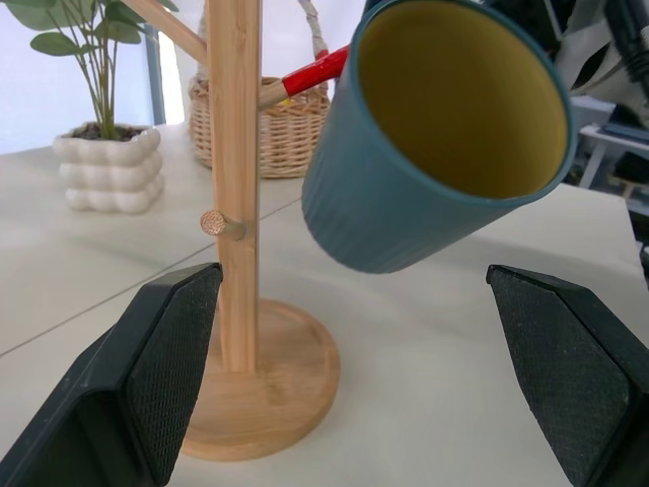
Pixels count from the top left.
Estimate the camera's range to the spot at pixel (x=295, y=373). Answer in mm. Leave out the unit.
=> 248
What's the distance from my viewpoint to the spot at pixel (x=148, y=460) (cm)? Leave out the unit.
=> 6.4
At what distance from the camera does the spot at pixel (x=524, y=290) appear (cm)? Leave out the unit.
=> 8.8
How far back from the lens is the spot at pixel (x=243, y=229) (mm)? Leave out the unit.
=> 194
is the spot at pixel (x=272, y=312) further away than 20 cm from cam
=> Yes
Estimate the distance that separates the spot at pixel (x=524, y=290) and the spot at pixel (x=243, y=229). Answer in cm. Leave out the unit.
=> 13.6
